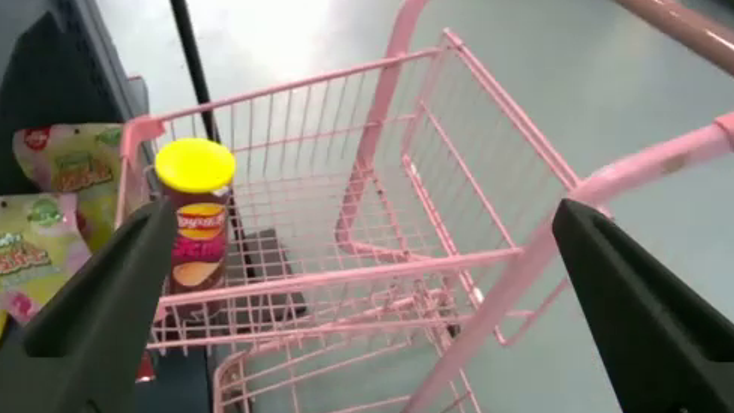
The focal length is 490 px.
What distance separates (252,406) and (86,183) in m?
0.629

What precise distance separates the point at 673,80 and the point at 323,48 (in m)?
1.507

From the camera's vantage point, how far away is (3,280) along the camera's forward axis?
57.0 cm

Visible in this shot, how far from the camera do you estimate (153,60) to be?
208.8 cm

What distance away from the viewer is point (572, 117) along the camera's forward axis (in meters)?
2.046

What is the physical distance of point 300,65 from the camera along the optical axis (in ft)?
7.115

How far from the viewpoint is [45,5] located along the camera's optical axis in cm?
51.9

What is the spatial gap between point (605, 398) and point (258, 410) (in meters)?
0.780

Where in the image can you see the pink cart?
(342, 274)

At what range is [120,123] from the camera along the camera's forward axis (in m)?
0.701

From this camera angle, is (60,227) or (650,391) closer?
(650,391)

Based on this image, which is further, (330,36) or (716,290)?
(330,36)

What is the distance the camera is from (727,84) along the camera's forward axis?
7.295 ft

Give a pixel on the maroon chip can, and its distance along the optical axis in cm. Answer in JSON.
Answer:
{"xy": [195, 232], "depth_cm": 44.7}

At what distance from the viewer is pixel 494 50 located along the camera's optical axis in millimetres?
2374

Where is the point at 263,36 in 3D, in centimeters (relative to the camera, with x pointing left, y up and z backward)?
(48.8, 78.6, -229.6)

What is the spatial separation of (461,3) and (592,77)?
81.3cm

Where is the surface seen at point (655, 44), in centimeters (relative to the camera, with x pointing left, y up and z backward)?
(-131.7, 74.4, -243.6)
